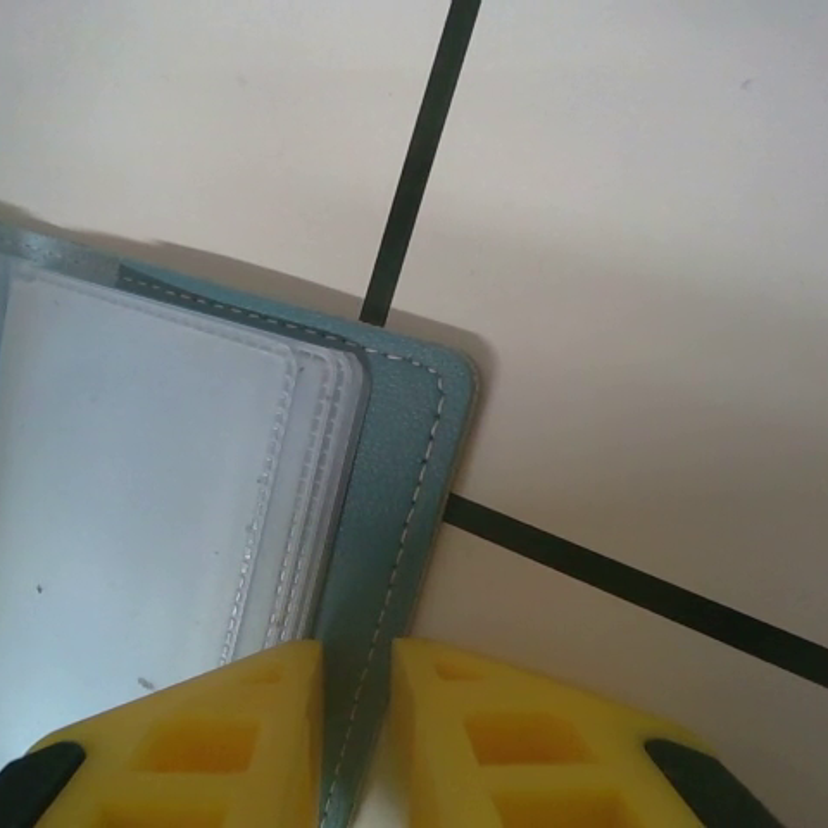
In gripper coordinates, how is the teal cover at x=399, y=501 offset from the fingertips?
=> 0.2 inches to the right; 0.9 inches up; 0.2 inches forward
